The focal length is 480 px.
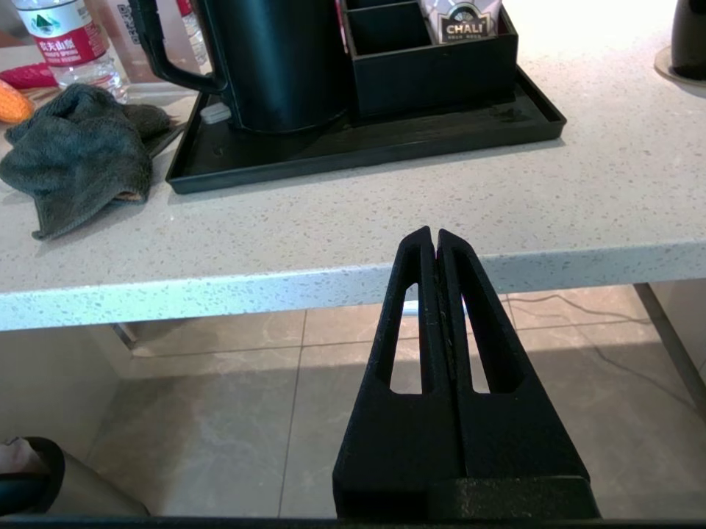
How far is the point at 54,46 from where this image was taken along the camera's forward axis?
525mm

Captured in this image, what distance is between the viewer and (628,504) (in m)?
0.948

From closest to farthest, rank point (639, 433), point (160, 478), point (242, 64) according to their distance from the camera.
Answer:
point (242, 64)
point (639, 433)
point (160, 478)

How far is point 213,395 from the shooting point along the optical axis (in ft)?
4.306

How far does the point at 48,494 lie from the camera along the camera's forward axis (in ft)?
2.759

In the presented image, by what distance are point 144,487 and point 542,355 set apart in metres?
1.035

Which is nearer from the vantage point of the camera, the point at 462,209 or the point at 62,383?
the point at 462,209

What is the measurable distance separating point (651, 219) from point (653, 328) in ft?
3.560

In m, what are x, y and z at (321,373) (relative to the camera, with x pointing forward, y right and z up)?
(1.313, -0.089, -0.298)

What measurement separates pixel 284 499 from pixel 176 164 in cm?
90.0

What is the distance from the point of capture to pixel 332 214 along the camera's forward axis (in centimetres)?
38.7

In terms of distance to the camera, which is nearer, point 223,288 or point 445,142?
point 223,288

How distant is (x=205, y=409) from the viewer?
50.64 inches

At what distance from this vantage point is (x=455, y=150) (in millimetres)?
425

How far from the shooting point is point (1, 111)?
577mm

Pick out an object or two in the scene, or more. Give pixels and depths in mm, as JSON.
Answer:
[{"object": "cloth", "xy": [81, 150], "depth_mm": 465}]

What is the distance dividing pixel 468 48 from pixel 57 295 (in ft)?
1.353

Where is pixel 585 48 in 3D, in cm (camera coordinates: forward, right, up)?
(55.5, 28.0, 26.2)
